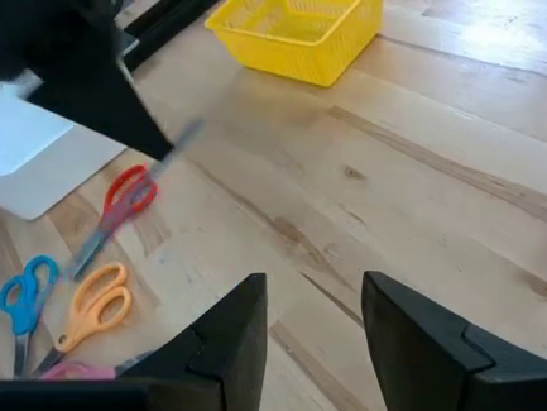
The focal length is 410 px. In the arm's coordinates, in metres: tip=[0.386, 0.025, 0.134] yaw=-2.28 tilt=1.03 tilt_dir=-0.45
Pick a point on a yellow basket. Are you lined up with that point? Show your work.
Yellow basket: at (289, 25)
Spot straight below the gripper: (411, 405)
Error right in the picture ≈ -0.062 m
Error up in the picture ≈ 0.393 m
Picture right, in the arm's axes = (cos(yaw), sin(yaw)) = (cos(-2.28), sin(-2.28)) = (-0.651, -0.759)
Picture up, in the arm's axes = (-sin(yaw), cos(yaw)) = (0.759, -0.651)
Move = error right × picture right + error up × picture up = -0.062 × (-0.651, -0.759) + 0.393 × (0.759, -0.651) = (0.339, -0.209) m
Target = tip + move = (0.386, 0.025) + (0.339, -0.209) = (0.725, -0.184) m
Length of the move = √(0.339² + (-0.209)²) = 0.398 m
Lined up (within 0.02 m)? 0.398 ≥ 0.02, so no
